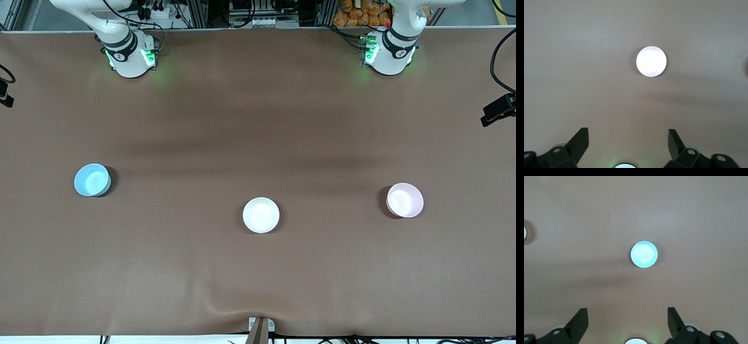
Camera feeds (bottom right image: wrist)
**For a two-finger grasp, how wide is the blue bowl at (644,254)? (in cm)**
approximately 12.4 centimetres

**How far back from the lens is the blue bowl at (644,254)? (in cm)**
approximately 63.3 centimetres

